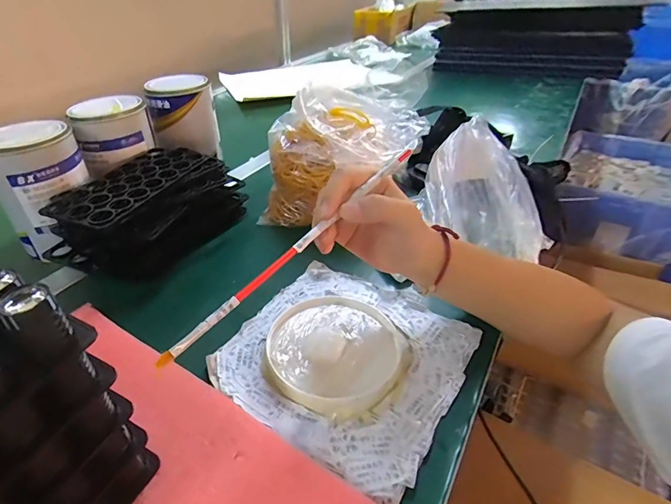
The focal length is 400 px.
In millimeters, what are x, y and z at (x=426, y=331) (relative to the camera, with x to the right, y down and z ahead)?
(86, 77, 395)

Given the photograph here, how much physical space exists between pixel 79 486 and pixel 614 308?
0.451 metres

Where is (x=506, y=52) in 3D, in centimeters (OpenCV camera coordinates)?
(47.6, -56.4, 118.3)

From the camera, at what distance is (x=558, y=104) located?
38.10 inches

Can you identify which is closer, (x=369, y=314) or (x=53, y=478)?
(x=53, y=478)

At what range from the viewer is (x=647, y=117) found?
2119mm

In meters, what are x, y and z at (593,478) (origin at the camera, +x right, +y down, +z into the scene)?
(0.406, 0.361, 0.680)

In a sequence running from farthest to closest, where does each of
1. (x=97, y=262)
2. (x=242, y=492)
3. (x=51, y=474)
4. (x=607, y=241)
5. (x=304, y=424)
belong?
1. (x=607, y=241)
2. (x=97, y=262)
3. (x=304, y=424)
4. (x=242, y=492)
5. (x=51, y=474)

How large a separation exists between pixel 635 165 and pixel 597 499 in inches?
48.71

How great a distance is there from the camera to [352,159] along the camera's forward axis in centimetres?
48.4

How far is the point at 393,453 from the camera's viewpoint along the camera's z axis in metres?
0.296

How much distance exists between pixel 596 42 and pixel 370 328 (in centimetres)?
114.6

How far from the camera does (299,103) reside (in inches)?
19.34

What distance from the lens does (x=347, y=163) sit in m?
0.488

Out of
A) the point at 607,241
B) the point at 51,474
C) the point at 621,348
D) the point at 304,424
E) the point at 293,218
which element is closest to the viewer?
the point at 51,474

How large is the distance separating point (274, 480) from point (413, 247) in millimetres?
201

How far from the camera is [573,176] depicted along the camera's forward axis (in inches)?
55.81

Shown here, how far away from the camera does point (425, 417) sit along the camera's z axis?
32.2cm

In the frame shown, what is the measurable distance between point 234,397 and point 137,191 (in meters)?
0.265

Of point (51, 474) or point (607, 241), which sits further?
point (607, 241)

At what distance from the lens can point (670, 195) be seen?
1.320 metres

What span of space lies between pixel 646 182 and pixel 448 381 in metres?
1.480

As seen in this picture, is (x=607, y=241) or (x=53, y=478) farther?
(x=607, y=241)
